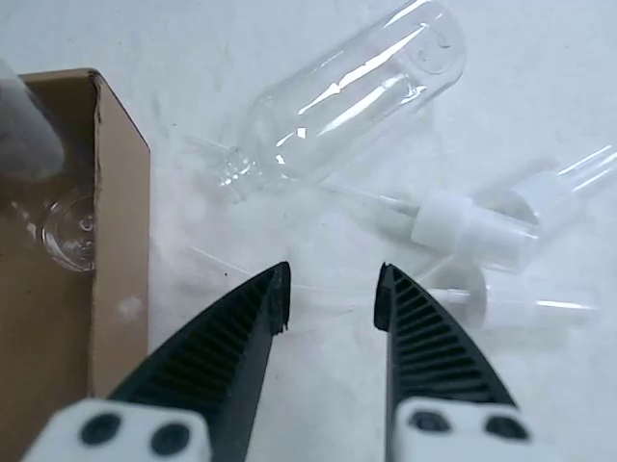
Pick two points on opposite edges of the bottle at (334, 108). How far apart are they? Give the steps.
Actual size ≈ 14.3 cm
Edges: (217, 182), (459, 30)
Size in the image = √((459 − 217)² + (182 − 30)²) = 286 px
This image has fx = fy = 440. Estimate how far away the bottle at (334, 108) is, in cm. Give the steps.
Depth = focal length × actual size / size in the image = 440 × 14.3 / 286 = 22.0 cm
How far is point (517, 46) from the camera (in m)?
0.216
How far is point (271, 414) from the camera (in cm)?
16.5
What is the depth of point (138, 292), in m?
0.164
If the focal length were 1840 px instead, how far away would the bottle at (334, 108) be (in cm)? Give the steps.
Depth = focal length × actual size / size in the image = 1840 × 14.3 / 286 = 92.0 cm
